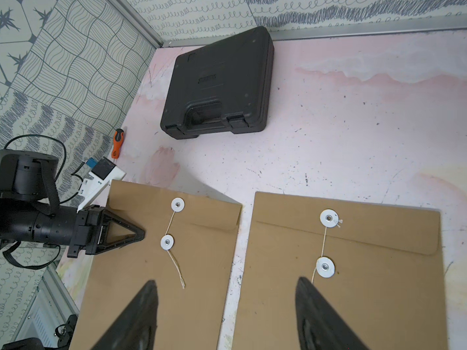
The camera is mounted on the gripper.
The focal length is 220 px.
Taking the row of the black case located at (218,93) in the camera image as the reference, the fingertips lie below it.
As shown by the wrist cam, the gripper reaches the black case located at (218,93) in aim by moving up.
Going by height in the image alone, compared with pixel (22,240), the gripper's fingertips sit lower.
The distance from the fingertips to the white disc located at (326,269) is 26.1 centimetres.
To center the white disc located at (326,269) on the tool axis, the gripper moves 13.8 centimetres to the right and 16.4 centimetres down.
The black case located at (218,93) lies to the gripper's left.
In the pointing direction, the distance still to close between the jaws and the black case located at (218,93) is 37.3 centimetres.
